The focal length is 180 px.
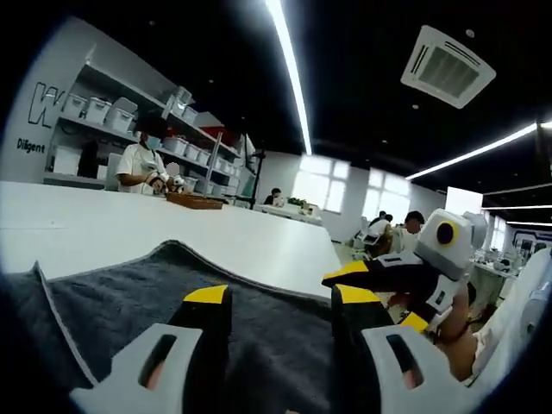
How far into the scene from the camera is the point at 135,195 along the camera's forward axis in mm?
832

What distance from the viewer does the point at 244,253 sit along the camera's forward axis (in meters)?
0.45

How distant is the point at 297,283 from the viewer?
33.5 centimetres

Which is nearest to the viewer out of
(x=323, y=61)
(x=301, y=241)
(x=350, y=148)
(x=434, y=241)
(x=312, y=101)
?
(x=434, y=241)

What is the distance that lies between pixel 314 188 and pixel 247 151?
165.40 inches

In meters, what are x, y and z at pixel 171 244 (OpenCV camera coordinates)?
(-0.191, 0.066, 0.279)

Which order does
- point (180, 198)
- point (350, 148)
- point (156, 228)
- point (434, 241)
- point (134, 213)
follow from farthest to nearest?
point (350, 148), point (180, 198), point (134, 213), point (156, 228), point (434, 241)

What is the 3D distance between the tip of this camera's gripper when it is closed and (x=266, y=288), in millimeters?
166

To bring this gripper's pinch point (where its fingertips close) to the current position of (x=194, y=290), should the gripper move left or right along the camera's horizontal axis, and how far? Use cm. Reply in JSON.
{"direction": "left", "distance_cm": 11.4}

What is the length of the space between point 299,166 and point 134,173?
5132mm

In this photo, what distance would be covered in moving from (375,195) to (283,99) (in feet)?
13.90

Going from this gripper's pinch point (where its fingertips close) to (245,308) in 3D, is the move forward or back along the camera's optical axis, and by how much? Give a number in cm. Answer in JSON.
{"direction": "forward", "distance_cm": 8.6}

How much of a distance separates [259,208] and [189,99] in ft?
7.39

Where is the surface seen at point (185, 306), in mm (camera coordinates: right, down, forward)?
(-48, 51, 74)

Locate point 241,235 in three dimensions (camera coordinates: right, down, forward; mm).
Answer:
(-134, 100, 627)

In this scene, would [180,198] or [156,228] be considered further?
[180,198]

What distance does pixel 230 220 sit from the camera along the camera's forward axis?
89.5cm

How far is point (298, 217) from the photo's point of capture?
299.5 cm

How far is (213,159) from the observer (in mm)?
3303

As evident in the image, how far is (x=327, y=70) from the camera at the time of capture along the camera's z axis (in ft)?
6.69

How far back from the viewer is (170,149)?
235.4 cm

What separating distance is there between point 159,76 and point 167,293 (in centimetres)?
341.1

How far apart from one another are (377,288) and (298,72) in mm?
2535

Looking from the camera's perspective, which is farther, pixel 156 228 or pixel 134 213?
pixel 134 213

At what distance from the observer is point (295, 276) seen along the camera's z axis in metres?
0.37

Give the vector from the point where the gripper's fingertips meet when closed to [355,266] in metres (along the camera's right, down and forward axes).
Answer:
(0.082, 0.010, 0.047)

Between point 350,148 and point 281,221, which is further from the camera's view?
point 350,148
